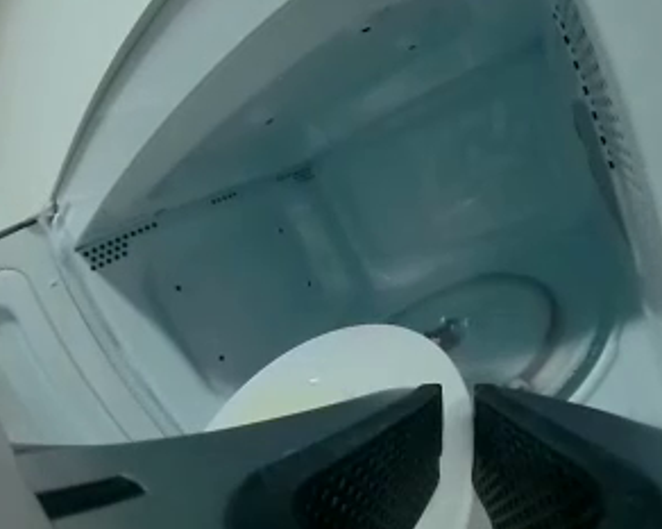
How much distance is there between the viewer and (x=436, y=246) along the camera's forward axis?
36.0 centimetres

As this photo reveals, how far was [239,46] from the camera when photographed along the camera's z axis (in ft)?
0.272

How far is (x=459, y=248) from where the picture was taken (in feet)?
1.129

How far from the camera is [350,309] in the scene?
0.394m

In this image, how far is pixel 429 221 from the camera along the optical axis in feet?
1.157

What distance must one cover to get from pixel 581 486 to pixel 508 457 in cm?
3.3

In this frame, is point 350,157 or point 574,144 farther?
point 350,157

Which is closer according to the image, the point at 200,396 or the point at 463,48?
the point at 463,48

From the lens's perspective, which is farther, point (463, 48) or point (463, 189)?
point (463, 189)

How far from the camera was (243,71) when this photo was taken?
0.320ft

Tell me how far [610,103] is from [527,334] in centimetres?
16.9

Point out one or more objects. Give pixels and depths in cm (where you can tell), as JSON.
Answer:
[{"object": "plate", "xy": [311, 391], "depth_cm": 16.9}, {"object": "glass turntable", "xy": [506, 314]}]

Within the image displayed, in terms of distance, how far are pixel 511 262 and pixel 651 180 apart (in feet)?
0.855

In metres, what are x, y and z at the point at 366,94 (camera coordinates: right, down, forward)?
(0.022, -0.137, 0.261)

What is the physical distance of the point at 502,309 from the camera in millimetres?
230

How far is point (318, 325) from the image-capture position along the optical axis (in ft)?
1.215

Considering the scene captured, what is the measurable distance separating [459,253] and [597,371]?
22.6 centimetres

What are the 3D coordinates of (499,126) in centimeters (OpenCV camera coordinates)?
(14.8, -12.6, 26.7)
